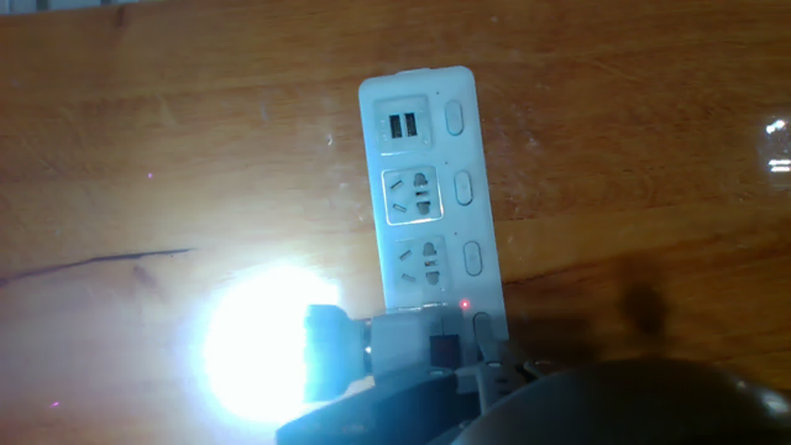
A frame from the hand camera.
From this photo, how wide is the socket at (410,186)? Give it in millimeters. ~33 mm
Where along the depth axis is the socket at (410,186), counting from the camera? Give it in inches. ~13.0 in
